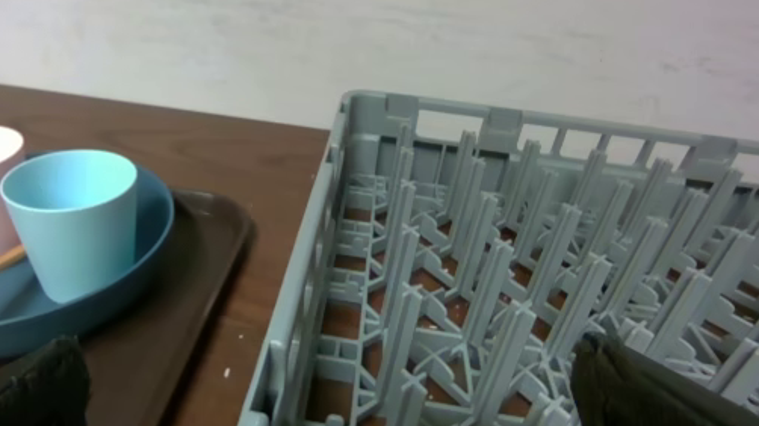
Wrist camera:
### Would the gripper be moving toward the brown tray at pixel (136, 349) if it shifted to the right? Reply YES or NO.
NO

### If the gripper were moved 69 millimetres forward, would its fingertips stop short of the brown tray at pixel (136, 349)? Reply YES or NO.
YES

